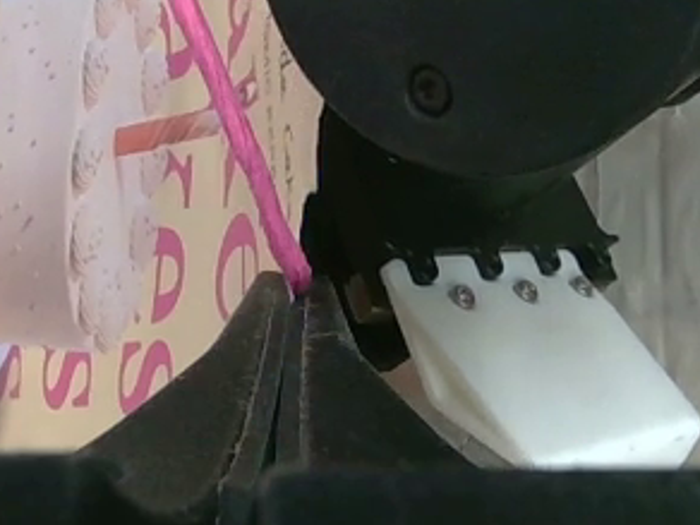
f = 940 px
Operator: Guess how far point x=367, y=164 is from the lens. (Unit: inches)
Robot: 7.9
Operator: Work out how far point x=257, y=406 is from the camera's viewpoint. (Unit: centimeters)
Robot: 9.4
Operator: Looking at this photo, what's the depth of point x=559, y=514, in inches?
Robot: 1.3
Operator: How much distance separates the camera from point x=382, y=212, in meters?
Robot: 0.197
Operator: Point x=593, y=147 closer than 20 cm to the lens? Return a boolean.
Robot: True
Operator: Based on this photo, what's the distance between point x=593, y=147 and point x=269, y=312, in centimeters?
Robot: 4.8
